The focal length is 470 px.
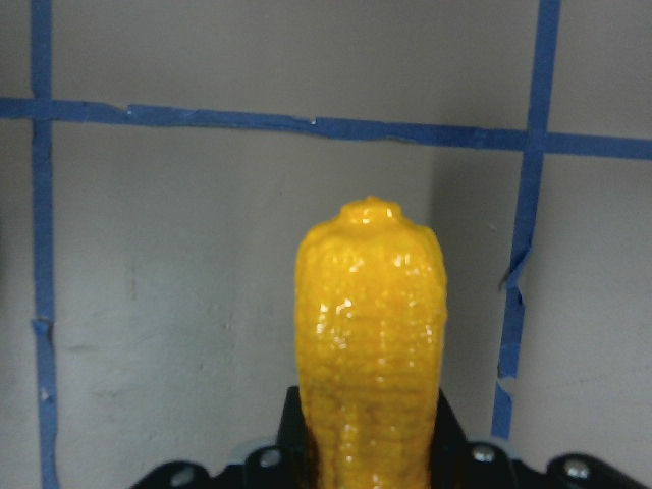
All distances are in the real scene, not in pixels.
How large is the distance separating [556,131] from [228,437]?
229 mm

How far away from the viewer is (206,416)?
0.249m

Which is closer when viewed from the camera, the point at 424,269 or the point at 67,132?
the point at 424,269

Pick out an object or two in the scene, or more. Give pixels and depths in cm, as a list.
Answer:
- corn [372, 337]: 12.5 cm

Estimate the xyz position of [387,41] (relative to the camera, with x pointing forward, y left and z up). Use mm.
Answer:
(224, -26, 95)

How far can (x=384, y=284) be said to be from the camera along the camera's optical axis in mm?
126

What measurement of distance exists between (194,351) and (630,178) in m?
0.236

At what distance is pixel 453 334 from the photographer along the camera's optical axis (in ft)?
0.796

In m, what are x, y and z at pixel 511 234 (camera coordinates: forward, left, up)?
(0.236, -0.090, 0.003)

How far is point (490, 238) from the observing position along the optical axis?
23.6 cm

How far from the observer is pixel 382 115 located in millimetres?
228

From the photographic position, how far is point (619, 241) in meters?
0.236

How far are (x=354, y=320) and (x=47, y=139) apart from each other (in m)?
0.193

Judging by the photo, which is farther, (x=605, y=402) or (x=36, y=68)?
(x=605, y=402)

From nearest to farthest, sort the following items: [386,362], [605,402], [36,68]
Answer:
1. [386,362]
2. [36,68]
3. [605,402]

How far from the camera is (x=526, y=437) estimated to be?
0.820 feet

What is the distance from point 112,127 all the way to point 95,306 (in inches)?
3.57

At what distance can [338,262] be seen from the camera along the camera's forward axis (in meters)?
0.129
